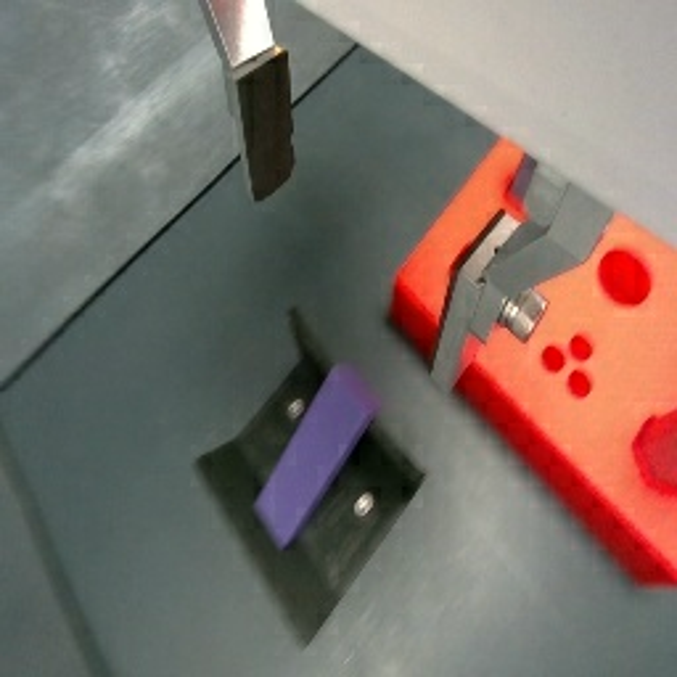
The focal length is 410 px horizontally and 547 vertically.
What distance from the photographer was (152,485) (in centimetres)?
32.7

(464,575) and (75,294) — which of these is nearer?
(464,575)

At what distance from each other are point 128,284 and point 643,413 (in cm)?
41.6

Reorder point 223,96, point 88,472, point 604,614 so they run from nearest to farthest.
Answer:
point 604,614 < point 88,472 < point 223,96

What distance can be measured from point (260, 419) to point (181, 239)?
0.526ft

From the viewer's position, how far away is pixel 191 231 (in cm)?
39.3

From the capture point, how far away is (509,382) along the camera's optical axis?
0.280 m

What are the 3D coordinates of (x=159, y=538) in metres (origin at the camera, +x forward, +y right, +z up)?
(0.315, -0.131, -0.115)

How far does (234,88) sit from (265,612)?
264 millimetres

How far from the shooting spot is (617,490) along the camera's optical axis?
255 mm

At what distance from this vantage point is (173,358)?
357 millimetres

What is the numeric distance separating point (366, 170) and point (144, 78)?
210mm

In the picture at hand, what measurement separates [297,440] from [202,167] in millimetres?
235

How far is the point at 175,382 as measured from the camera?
0.351 meters

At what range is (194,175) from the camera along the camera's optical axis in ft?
1.289

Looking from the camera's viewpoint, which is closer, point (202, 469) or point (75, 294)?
point (202, 469)

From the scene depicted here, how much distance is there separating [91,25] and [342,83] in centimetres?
23.2

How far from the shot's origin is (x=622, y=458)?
0.853 ft

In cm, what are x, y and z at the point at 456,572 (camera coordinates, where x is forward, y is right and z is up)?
(29.3, 8.9, -12.6)

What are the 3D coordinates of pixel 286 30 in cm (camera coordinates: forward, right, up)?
(41.0, -4.4, 23.1)

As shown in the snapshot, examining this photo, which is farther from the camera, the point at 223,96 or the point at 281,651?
the point at 223,96

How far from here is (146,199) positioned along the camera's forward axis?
1.244ft

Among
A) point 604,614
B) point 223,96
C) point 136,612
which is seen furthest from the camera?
point 223,96
